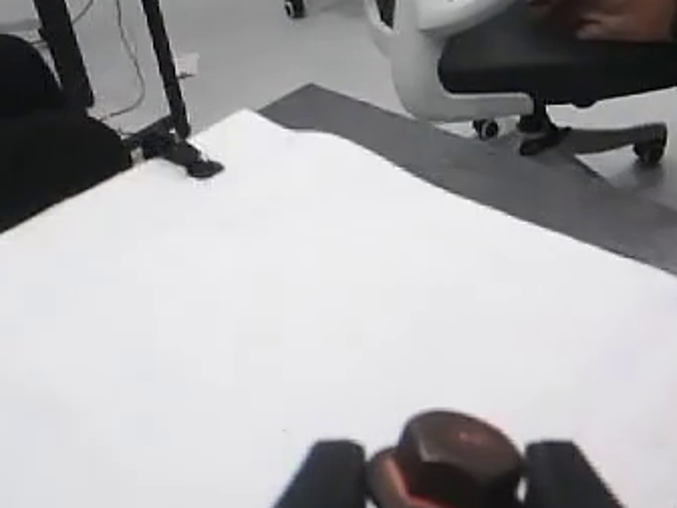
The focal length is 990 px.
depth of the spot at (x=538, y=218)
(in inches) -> 25.3
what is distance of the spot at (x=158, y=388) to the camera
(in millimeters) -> 553
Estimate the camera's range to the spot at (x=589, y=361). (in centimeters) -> 52.3
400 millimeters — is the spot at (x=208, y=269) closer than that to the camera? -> nope
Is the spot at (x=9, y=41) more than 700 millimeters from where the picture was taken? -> yep
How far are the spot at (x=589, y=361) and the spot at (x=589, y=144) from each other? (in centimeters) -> 148.1
